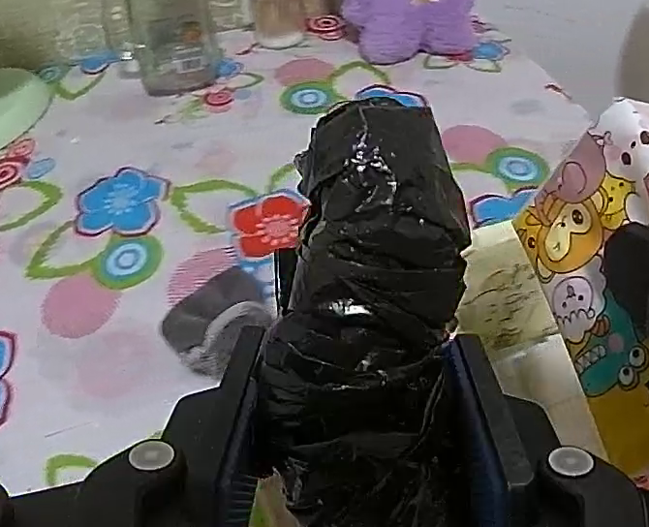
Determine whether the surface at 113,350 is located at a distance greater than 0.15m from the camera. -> yes
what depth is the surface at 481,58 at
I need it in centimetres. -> Around 54.7cm.
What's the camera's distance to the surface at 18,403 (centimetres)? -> Somewhere near 30.0cm.
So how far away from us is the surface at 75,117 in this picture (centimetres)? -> Roughly 51.6cm from the viewpoint.
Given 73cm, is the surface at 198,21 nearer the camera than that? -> yes
